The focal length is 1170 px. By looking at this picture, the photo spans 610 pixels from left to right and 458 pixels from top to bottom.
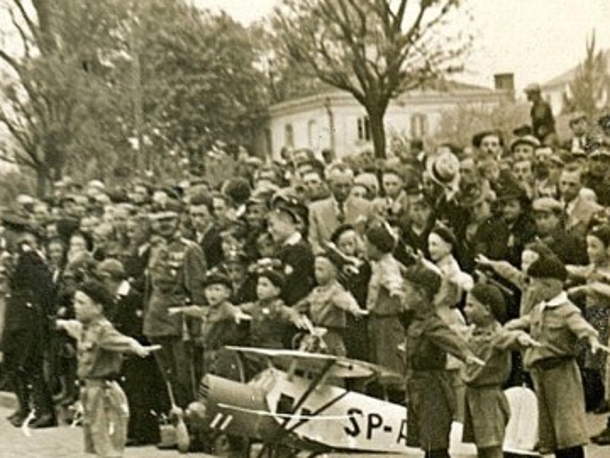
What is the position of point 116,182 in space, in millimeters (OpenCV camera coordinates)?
(-1692, -418, 10704)

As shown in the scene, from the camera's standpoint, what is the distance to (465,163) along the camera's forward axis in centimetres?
914

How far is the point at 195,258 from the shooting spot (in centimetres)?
929

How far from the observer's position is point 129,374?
931cm

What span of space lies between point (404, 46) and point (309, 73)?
1059 mm

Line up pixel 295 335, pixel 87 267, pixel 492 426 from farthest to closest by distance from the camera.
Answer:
pixel 87 267 → pixel 295 335 → pixel 492 426

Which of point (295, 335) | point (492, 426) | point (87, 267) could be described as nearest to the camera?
point (492, 426)

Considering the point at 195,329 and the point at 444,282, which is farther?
the point at 195,329

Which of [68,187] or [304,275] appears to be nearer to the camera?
[304,275]

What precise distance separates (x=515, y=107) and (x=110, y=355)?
5.32 metres

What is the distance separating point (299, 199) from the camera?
10019 millimetres

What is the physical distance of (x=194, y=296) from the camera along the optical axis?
365 inches

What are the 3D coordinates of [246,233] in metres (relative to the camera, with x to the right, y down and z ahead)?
(-0.47, 0.03, 9.50)

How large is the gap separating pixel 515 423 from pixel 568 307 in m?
1.00

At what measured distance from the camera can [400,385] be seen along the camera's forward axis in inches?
312

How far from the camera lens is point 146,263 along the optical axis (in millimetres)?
9575

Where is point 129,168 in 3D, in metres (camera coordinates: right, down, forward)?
(-1.56, -0.53, 10.60)

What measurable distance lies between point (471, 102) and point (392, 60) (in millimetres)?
1584

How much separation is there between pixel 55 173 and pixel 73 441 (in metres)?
2.34

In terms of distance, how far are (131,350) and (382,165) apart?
382cm

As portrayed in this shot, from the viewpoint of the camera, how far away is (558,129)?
38.6 ft

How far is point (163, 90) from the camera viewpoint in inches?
408

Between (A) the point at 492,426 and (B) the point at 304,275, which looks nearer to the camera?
(A) the point at 492,426
